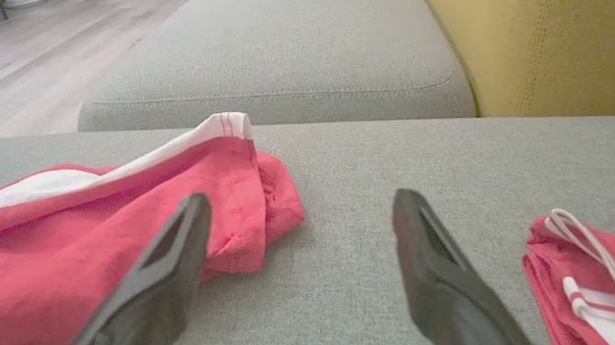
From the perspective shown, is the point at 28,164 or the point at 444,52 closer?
the point at 28,164

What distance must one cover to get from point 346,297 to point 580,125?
0.916ft

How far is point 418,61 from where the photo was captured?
61.0 cm

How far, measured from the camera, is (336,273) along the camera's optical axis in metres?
0.24

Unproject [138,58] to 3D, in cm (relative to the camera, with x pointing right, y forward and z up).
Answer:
(-25.9, 68.5, 17.6)

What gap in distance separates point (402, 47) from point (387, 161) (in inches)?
13.72

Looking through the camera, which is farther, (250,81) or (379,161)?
(250,81)

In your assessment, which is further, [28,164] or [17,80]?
[17,80]

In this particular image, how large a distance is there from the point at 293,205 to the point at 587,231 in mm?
148

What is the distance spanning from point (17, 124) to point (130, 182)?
1385mm

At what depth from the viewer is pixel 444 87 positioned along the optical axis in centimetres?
58.3

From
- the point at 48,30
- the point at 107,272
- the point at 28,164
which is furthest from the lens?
the point at 48,30

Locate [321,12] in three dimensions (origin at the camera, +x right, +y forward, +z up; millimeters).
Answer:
(23, 771, 274)

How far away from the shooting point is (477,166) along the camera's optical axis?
323mm

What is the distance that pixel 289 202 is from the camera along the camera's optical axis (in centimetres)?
26.9

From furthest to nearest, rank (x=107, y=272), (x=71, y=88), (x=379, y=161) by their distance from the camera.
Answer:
(x=71, y=88)
(x=379, y=161)
(x=107, y=272)

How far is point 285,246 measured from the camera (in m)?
0.26

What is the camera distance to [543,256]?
0.22 meters

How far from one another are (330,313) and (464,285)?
0.15 meters

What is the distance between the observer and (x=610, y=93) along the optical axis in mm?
481

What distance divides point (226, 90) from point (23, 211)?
37.0 cm

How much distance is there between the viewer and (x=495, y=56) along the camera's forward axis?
552 millimetres

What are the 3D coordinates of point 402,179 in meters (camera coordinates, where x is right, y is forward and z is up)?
(0.065, 0.314, -0.005)
